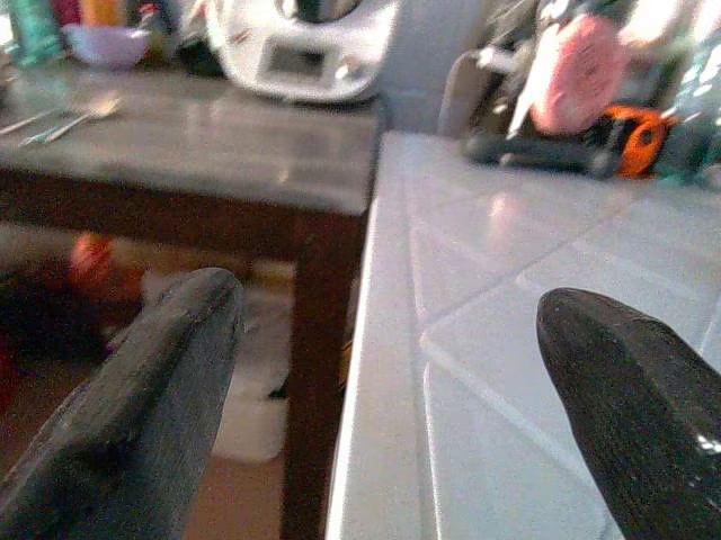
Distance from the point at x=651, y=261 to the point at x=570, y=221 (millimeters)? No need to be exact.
Around 82 millimeters, point to point.
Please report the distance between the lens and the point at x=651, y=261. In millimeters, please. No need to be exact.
It's about 354 millimeters away.
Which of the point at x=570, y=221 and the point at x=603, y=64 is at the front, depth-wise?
The nearer one is the point at x=570, y=221.
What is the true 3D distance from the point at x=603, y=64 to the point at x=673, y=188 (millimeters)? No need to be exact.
About 190 millimeters.
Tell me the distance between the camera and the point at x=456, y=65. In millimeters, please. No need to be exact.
791 millimeters, roughly.
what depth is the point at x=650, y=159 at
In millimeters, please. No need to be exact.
Roughly 609 millimeters from the viewpoint.
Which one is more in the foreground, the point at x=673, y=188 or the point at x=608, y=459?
Pretty sure it's the point at x=608, y=459.
